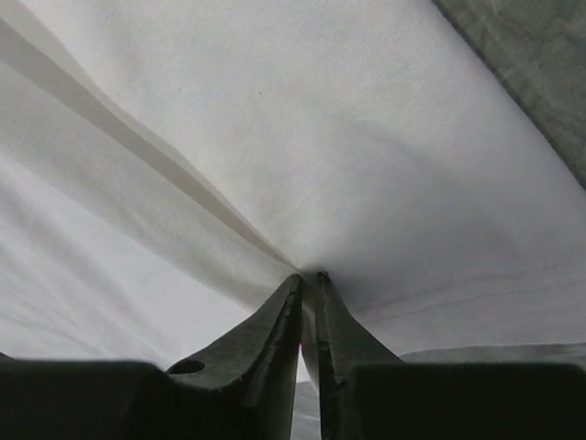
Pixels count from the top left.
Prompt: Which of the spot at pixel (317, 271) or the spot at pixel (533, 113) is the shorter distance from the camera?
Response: the spot at pixel (533, 113)

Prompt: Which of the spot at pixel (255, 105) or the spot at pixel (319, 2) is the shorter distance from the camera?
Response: the spot at pixel (319, 2)

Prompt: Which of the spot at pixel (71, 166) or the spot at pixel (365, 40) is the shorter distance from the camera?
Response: the spot at pixel (365, 40)

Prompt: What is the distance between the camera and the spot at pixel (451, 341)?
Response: approximately 14.9cm

